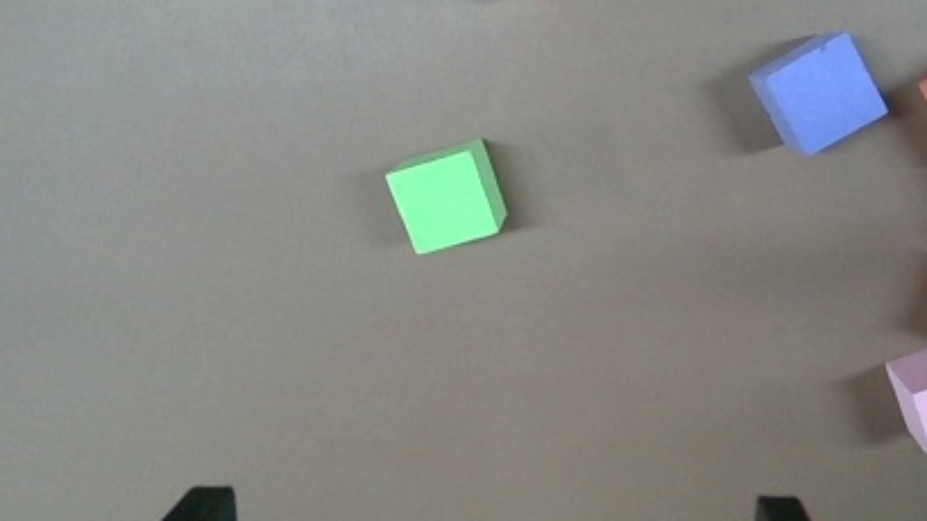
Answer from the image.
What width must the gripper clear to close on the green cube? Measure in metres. 0.070
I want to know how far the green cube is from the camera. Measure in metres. 0.591
